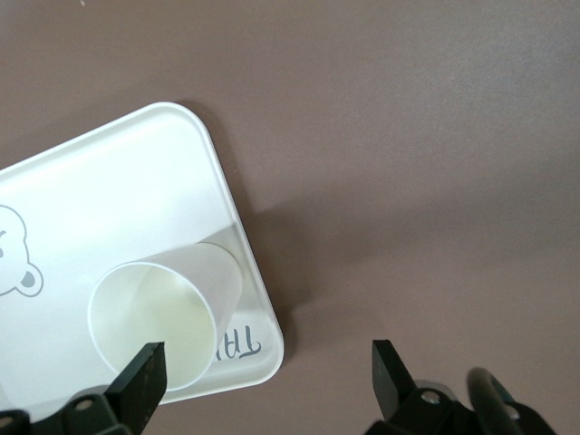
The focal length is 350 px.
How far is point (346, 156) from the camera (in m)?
0.242
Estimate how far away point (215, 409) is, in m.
0.295
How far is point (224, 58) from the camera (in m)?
0.244
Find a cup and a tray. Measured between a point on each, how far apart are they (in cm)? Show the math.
Cup: pixel (136, 307), depth ~ 22.9 cm
Tray: pixel (133, 189), depth ~ 26.7 cm
Difference across the image ~ 8.3 cm
Depth difference = 26.7 - 22.9 = 3.8 cm
Straight-line distance = sqrt(difference across the image**2 + depth difference**2) = sqrt(8.3**2 + 3.8**2) = 9.1 cm
